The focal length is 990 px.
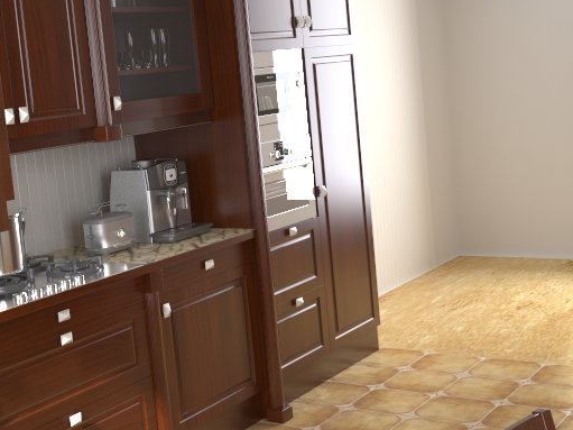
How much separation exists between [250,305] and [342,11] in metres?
1.54

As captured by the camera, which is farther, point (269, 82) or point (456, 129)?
point (456, 129)

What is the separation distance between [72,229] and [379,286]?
2739mm

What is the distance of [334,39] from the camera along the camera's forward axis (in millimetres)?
4669

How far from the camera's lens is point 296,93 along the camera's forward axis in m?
4.41

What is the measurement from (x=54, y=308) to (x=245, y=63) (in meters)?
1.34

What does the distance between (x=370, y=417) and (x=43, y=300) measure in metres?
1.65

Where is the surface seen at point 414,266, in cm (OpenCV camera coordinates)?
(84, 34, 672)

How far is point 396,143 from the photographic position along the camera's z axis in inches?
256

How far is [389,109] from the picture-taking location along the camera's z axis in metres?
6.42

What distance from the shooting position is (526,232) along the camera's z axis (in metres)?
7.07

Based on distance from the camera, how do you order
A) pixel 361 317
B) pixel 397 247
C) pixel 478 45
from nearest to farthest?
pixel 361 317 < pixel 397 247 < pixel 478 45

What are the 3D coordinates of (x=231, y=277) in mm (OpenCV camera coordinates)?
(-221, 251, 3974)

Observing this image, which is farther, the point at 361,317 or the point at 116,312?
the point at 361,317

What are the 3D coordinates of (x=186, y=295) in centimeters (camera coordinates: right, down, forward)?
(-38, 30, 373)

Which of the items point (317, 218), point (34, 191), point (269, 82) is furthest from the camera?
point (317, 218)

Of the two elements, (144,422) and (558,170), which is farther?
(558,170)

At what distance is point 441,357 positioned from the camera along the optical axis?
4.88 metres

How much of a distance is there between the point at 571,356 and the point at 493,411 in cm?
84

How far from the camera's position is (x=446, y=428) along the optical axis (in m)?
3.97

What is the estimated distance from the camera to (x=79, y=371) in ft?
10.7

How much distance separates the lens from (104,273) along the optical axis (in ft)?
11.0

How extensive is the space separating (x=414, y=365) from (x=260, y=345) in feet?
3.17
